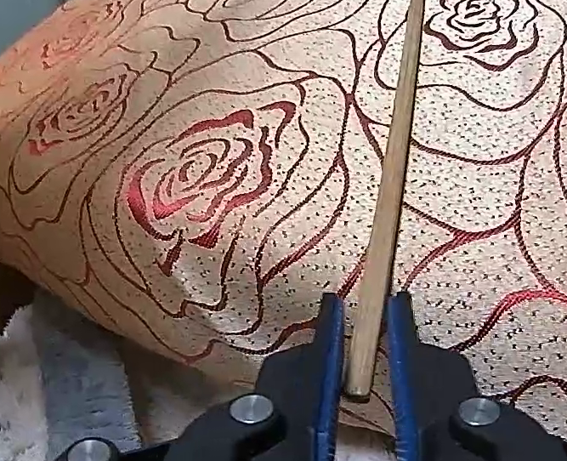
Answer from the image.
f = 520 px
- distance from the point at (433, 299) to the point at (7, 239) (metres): 0.208
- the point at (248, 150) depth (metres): 0.187
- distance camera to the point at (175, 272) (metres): 0.170
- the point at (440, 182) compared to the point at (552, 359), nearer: point at (552, 359)
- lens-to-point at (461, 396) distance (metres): 0.083
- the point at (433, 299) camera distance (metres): 0.129
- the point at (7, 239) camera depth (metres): 0.237
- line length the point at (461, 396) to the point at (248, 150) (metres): 0.126
